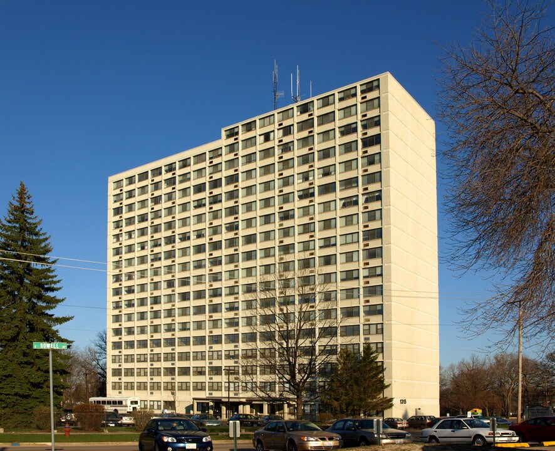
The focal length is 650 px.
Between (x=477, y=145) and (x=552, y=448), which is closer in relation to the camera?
(x=477, y=145)

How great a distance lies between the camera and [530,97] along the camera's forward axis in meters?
15.1

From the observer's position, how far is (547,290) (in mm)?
14961

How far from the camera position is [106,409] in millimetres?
78188

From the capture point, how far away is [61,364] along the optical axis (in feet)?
179

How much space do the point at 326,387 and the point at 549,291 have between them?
5524cm

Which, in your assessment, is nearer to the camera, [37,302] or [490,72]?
[490,72]

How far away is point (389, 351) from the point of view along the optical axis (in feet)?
256

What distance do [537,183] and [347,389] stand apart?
52.4 meters

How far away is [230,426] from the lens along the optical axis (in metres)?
20.3

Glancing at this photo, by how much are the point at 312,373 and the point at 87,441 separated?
65.7 ft

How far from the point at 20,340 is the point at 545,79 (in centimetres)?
4910

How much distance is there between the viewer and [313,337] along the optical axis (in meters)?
70.2

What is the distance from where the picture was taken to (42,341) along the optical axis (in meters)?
54.6

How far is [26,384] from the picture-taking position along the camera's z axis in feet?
172

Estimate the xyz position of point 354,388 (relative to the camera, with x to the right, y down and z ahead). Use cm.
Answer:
(764, 1605, 6431)

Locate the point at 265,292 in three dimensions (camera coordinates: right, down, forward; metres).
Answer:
(-1.19, 6.83, 66.69)

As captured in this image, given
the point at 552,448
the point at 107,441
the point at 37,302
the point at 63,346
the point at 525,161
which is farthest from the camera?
the point at 37,302

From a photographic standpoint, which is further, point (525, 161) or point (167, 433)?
point (167, 433)

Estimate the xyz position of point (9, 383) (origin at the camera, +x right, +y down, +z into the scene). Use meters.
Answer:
(-21.35, 12.56, 51.94)

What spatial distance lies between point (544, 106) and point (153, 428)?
16.2 metres

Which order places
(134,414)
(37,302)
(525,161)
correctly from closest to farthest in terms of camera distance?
(525,161) → (134,414) → (37,302)

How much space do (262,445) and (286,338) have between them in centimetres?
2524
